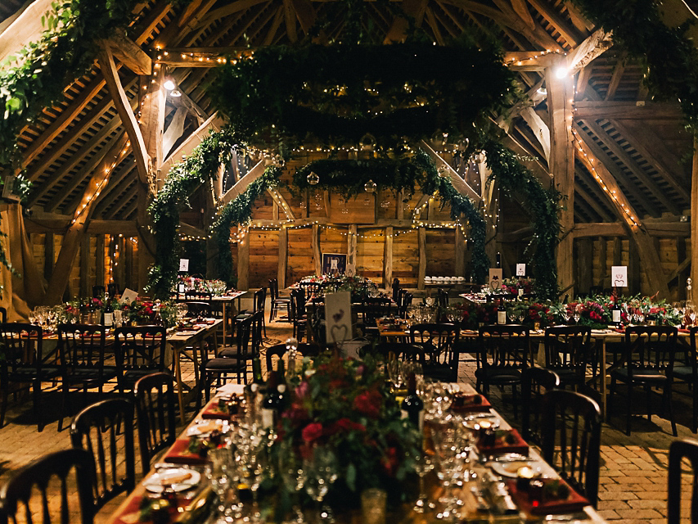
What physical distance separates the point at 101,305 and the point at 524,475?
5747 mm

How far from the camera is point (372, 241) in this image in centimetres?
1646

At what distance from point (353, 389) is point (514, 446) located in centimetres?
90

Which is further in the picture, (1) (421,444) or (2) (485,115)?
(2) (485,115)

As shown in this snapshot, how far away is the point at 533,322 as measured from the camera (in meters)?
6.35

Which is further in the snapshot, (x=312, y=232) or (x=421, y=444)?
(x=312, y=232)

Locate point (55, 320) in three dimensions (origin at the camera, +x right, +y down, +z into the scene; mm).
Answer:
(-3365, 670, 6133)

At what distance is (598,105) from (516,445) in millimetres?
9032

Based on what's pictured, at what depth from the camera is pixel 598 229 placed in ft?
33.2

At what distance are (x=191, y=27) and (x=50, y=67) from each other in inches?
225

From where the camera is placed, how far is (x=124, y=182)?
12.7 metres

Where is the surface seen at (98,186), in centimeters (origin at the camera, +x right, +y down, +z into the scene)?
(-456, -138, 974)

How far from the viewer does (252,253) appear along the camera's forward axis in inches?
649

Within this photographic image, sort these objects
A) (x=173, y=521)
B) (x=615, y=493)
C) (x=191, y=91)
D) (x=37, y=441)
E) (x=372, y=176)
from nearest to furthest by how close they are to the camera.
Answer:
(x=173, y=521)
(x=615, y=493)
(x=37, y=441)
(x=372, y=176)
(x=191, y=91)

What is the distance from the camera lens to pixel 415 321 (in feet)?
22.7

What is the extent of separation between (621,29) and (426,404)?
10.5 ft

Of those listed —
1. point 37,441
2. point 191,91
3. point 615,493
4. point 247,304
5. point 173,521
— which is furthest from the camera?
point 247,304

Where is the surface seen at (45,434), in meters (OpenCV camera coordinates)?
(-2.88, 1.63, 5.08)

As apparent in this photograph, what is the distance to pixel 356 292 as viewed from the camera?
10132mm

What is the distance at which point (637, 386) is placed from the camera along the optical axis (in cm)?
683

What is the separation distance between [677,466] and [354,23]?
10.5 ft

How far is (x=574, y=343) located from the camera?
18.5ft

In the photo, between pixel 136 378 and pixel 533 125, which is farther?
pixel 533 125
